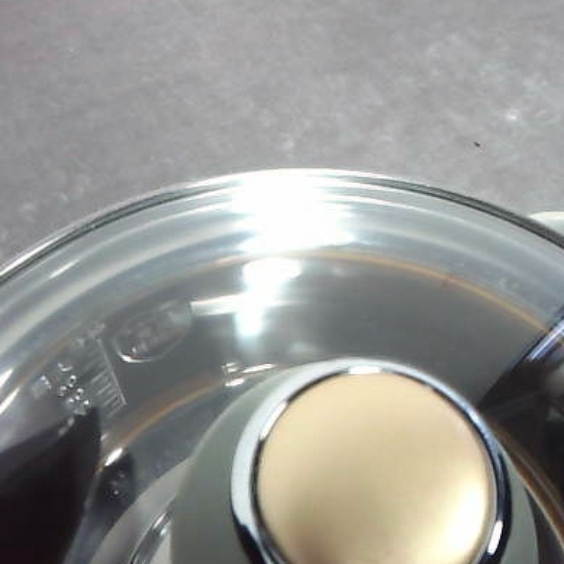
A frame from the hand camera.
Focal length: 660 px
What is the fingertip distance to the knob near (371, 489)? A rough figure will do. Tell me briefly.
28 mm, roughly.
